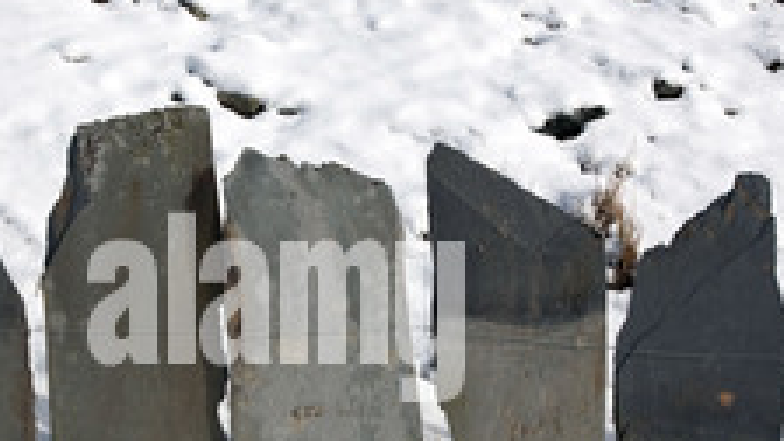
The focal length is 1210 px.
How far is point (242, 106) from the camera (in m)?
5.184
